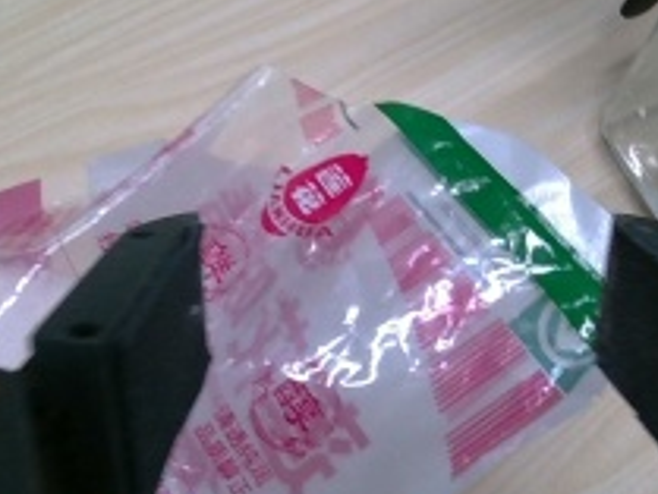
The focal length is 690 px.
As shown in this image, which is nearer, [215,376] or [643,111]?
[215,376]

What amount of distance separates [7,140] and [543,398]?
0.655ft

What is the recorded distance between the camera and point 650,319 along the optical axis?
0.291ft

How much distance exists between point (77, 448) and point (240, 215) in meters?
0.100

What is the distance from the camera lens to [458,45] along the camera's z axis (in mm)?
281

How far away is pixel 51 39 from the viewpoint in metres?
0.267

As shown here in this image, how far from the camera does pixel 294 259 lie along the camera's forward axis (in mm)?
161

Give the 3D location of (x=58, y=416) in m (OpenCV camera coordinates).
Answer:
(-0.029, 0.018, 0.073)

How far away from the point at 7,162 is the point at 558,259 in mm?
187

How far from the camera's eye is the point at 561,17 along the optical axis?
0.295 metres

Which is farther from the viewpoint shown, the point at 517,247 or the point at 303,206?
the point at 303,206

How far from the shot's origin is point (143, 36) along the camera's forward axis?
0.891ft

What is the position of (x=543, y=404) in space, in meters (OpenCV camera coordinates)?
(0.043, 0.032, 0.136)

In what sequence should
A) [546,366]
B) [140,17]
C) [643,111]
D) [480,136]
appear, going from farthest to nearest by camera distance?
1. [140,17]
2. [643,111]
3. [480,136]
4. [546,366]

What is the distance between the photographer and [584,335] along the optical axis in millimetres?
137

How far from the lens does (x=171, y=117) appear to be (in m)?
0.252

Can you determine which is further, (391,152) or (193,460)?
(391,152)

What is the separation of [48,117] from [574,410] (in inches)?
7.99

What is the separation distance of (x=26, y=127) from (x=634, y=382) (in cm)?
22.1

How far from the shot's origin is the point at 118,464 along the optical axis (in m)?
0.074

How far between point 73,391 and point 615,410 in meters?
0.181

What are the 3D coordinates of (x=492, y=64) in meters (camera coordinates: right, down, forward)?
(0.067, -0.074, 0.277)

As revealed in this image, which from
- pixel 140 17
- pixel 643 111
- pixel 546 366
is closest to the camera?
pixel 546 366
